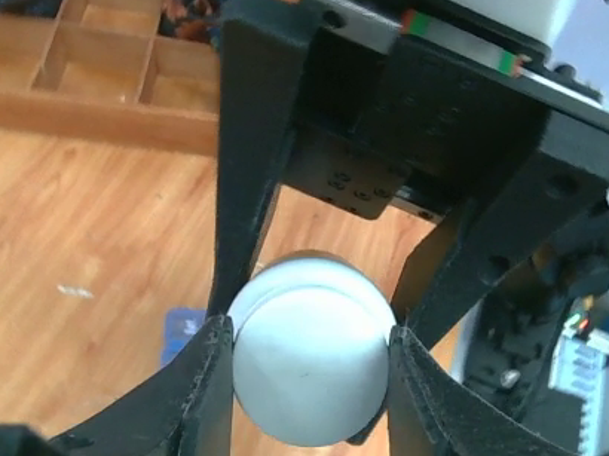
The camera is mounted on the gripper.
Looking at pixel (x=80, y=85) and pixel (x=447, y=97), the one further back is pixel (x=80, y=85).
Depth-wise, pixel (x=100, y=24) exceeds pixel (x=25, y=187) by 9cm.
Measured from the camera, pixel (x=31, y=79) is 49cm away.
From pixel (x=447, y=97) to pixel (x=31, y=79) it is 44cm.
Straight-line distance, pixel (x=25, y=187) to pixel (x=274, y=389): 46cm.
Pixel (x=190, y=64) lies at roughly 55cm from the camera.
From the lens, pixel (x=274, y=389) is about 10cm away.
